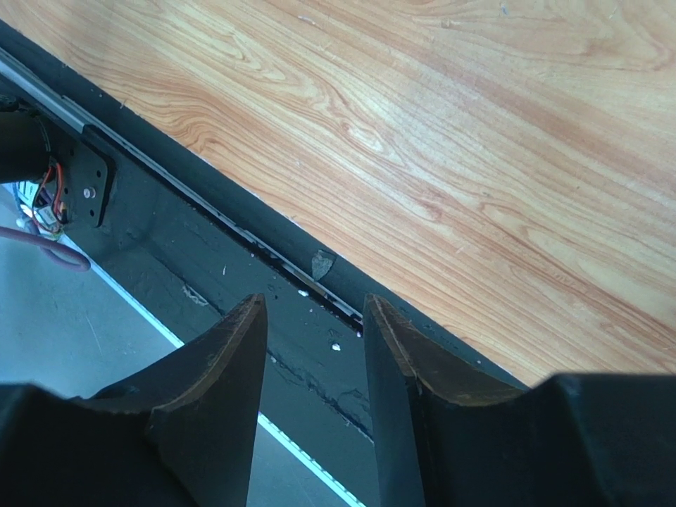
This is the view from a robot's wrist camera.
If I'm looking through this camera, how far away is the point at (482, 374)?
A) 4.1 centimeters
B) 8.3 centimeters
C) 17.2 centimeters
B
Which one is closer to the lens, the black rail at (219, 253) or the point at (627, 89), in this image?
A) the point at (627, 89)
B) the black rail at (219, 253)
A
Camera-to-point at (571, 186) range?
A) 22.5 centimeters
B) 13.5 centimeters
A
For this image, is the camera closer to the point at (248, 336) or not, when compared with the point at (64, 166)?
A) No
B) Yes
B
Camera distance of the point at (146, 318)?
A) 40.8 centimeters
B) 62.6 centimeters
A
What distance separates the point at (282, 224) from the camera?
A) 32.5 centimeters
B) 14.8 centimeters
A
